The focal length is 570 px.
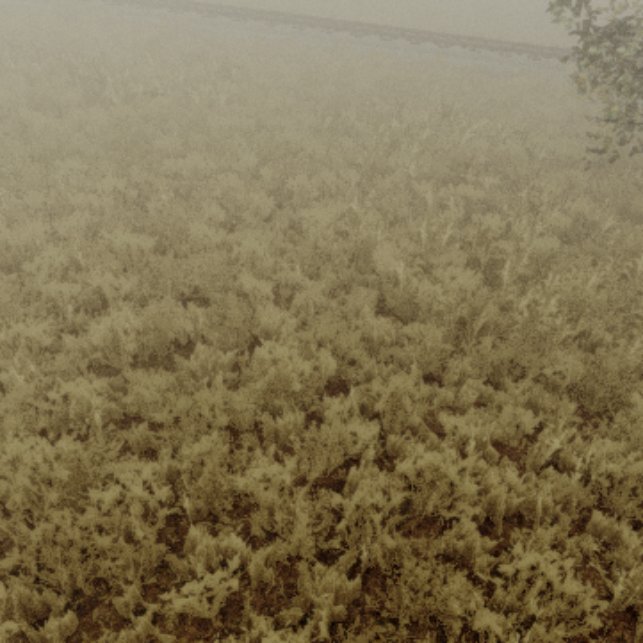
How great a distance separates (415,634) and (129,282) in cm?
507

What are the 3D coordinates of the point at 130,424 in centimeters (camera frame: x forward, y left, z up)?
(560, 185, -104)

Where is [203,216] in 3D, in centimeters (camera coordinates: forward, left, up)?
(897, 176, 154)

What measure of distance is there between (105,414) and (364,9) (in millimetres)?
30136

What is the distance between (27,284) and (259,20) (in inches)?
752

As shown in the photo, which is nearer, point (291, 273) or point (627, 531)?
point (627, 531)

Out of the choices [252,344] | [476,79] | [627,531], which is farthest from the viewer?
[476,79]

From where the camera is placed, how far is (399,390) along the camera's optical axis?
17.6ft

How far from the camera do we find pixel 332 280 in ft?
26.2

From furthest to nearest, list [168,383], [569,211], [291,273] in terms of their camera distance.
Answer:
1. [569,211]
2. [291,273]
3. [168,383]

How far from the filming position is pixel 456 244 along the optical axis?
857 cm

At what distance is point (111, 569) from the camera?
4.28 m

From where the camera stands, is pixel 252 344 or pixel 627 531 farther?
pixel 252 344

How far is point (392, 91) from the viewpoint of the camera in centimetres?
1652

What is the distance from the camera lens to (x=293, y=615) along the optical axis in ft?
12.4

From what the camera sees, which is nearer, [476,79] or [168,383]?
[168,383]

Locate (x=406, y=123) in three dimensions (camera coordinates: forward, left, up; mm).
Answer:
(14004, -2065, 4602)

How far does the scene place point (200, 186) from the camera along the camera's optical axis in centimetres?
1033

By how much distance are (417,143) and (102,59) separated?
376 inches

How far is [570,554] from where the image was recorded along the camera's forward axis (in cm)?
453

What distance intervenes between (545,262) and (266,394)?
5243mm

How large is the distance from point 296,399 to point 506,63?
63.1 ft

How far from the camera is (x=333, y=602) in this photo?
3923 mm
